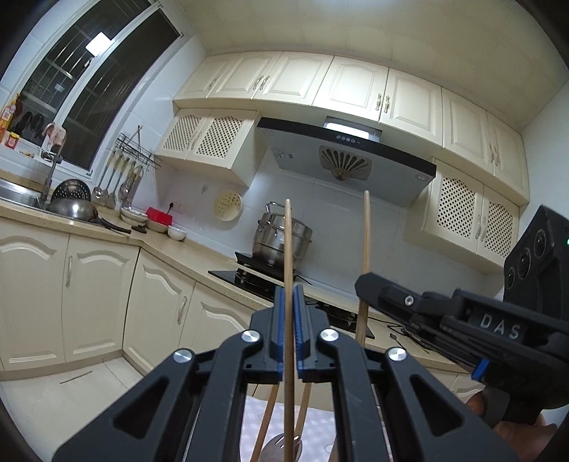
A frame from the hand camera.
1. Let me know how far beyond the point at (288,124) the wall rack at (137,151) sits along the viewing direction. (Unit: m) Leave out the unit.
0.26
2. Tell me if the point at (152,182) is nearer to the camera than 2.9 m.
yes
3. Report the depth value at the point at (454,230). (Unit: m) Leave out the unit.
0.90
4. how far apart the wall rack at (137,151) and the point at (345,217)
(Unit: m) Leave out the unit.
1.52
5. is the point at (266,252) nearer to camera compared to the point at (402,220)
yes
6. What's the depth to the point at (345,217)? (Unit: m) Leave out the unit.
1.34
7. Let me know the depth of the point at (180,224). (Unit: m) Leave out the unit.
1.58
